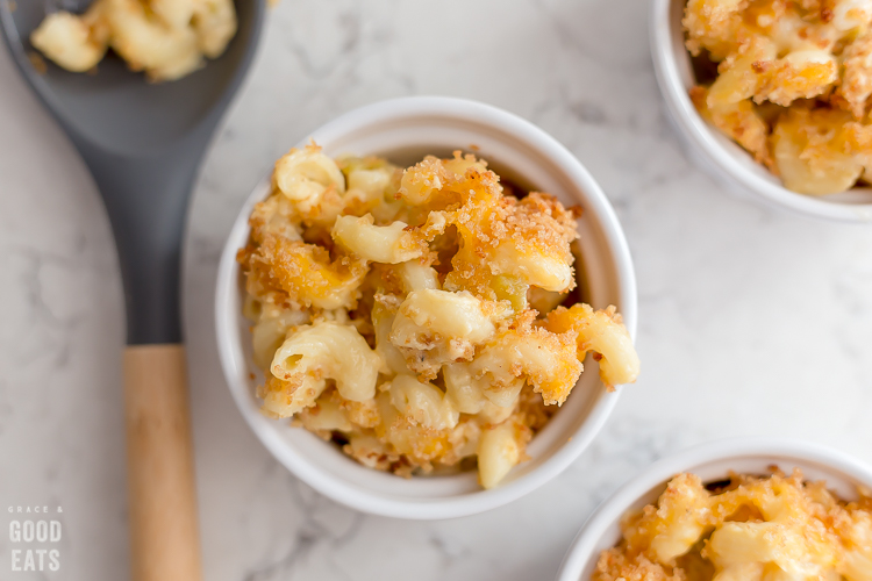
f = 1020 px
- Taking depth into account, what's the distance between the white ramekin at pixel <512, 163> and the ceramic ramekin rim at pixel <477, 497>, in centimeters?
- ~7.8 cm
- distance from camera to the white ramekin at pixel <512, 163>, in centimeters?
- ~24.0 cm
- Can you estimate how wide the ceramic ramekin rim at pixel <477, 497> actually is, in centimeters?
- ~9.7 cm
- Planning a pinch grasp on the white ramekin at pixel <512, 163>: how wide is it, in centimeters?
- ~9.6 cm
